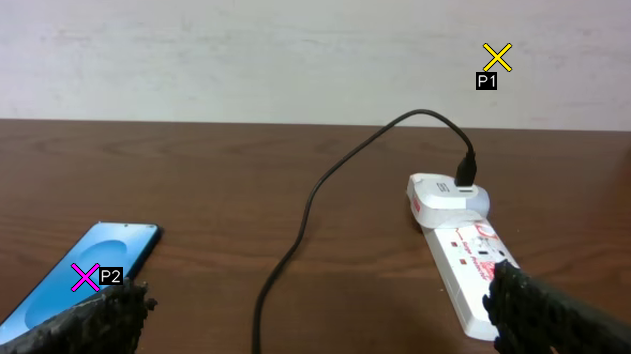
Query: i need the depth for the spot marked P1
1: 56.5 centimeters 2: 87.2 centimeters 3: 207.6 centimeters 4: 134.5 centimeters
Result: 1
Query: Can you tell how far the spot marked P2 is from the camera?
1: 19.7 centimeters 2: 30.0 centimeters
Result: 2
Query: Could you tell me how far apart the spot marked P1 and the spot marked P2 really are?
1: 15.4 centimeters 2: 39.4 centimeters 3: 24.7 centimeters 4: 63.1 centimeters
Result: 4
